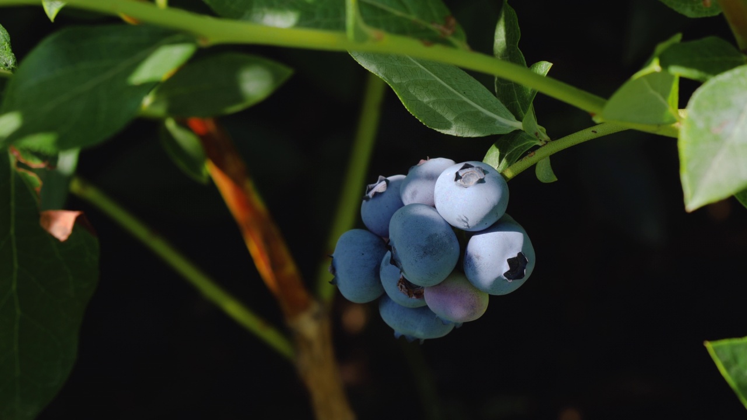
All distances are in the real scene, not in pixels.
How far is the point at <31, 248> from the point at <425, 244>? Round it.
The distance is about 11 centimetres.
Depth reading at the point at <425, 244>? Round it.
Depth: 19 centimetres.
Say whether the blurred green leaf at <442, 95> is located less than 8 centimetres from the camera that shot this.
No
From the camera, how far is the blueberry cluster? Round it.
It's roughly 19 centimetres from the lens.
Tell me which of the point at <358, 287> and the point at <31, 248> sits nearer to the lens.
The point at <358, 287> sits closer.
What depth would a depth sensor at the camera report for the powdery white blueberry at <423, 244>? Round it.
The camera is 19 centimetres from the powdery white blueberry at <423, 244>.
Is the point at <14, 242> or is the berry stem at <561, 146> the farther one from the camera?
The more distant is the point at <14, 242>.
